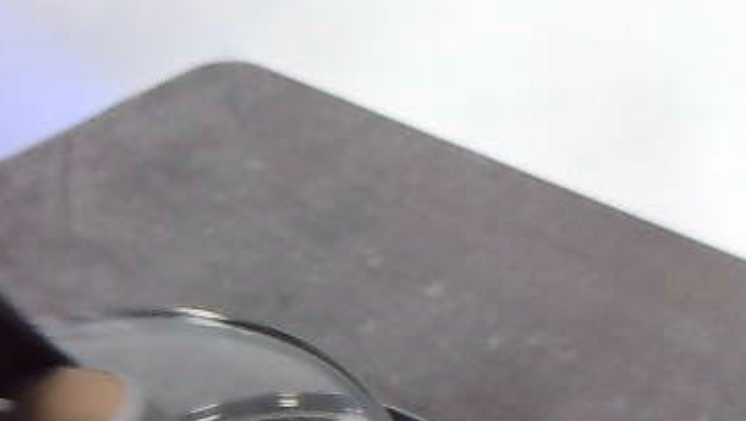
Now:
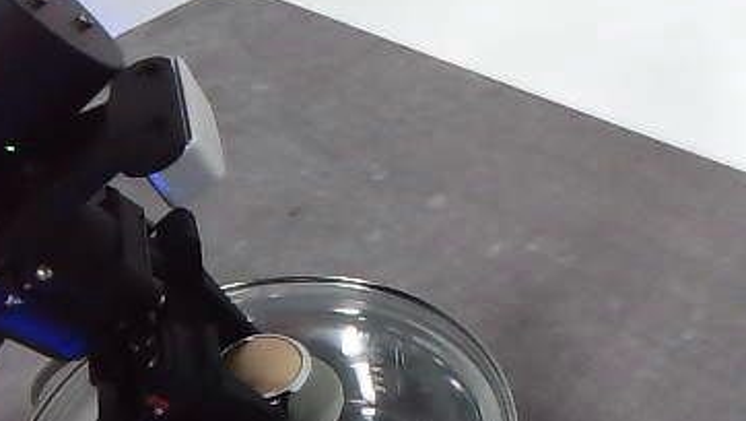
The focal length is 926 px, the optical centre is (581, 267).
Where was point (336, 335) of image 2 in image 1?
out of view
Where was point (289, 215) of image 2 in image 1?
[279, 303]
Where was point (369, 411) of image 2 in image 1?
out of view
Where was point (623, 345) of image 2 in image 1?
out of view
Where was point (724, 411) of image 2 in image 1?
out of view
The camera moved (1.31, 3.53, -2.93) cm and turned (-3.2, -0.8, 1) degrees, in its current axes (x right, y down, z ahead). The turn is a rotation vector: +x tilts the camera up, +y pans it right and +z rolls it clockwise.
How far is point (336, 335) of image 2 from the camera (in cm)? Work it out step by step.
Same point in image 1: out of view, so can't triangulate
Estimated depth ≈ 53.3 cm
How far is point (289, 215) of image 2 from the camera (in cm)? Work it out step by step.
Same point in image 1: (279, 303)
Lens distortion: small
Without the rotation = (279, 303) rotated by (3.2, 0.8, -1) degrees = (294, 256)
Shift in y = 256 − 215 = 41 px
Pixels from centre = 256 − 267 = -11 px
Depth = (focal length × move down − pixels from centre × move ahead) ÷ shift = (926 × 3.53 − (-11) × (-2.93)) ÷ 41 = (3268.78 − 32.23) ÷ 41 = 3236.55 ÷ 41 = 78.9 cm
